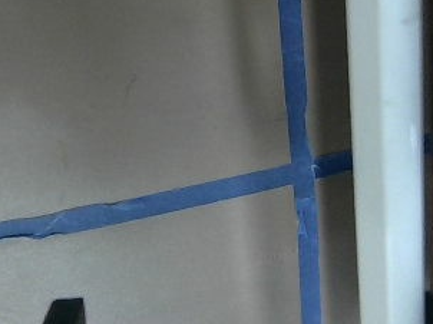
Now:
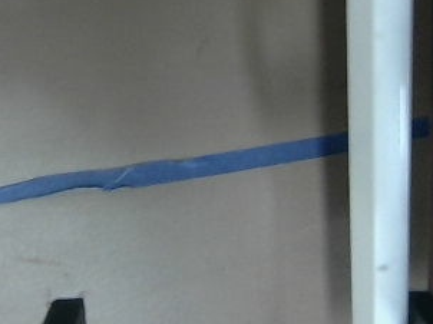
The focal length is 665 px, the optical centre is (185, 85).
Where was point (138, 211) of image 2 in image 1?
[72, 258]
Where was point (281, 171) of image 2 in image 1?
[220, 209]
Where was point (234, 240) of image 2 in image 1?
[175, 281]
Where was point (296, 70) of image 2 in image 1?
[229, 106]
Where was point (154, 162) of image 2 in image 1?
[85, 207]
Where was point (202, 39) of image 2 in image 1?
[129, 79]
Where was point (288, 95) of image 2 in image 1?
[223, 131]
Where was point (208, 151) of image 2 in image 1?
[142, 192]
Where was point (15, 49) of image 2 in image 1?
out of view
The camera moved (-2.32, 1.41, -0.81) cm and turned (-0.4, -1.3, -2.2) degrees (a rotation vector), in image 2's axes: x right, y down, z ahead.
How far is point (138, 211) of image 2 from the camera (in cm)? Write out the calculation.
Match in image 1: (72, 258)
Lens distortion: small
Corrected for the turn = (72, 258) rotated by (0.4, 1.3, 2.2) degrees = (81, 248)
Parallax in x = 81 - 138 = -57 px
Pixels from centre = 81 - 185 = -104 px
Depth = (focal length * move right - pixels from centre * move ahead) / parallax = (665 * (-2.32) - (-104) * (-0.81)) / (-57) = (-1542.8 - 84.24) / (-57) = -1627.04 / (-57) = 28.5 cm
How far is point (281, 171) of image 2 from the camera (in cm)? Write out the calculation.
Match in image 1: (220, 209)
Lens distortion: small
Corrected for the turn = (220, 209) rotated by (0.4, 1.3, 2.2) degrees = (230, 206)
Parallax in x = 230 - 281 = -51 px
Pixels from centre = 230 - 185 = 45 px
Depth = (focal length * move right - pixels from centre * move ahead) / parallax = (665 * (-2.32) - 45 * (-0.81)) / (-51) = (-1542.8 - (-36.45)) / (-51) = -1506.35 / (-51) = 29.5 cm
